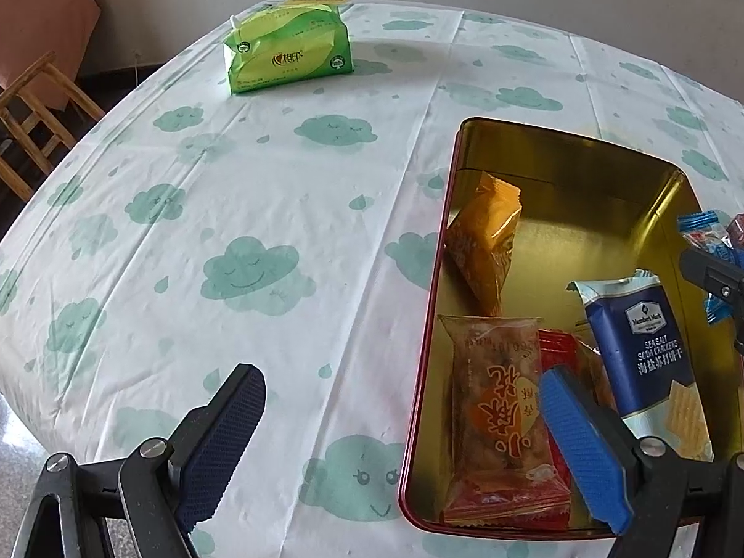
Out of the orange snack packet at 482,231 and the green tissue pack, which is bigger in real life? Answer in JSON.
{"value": "green tissue pack"}
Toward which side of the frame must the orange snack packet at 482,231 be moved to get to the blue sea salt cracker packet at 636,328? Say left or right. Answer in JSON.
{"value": "right"}
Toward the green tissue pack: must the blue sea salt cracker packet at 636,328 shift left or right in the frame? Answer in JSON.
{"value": "left"}
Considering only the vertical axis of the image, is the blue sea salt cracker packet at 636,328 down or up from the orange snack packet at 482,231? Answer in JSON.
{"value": "down"}
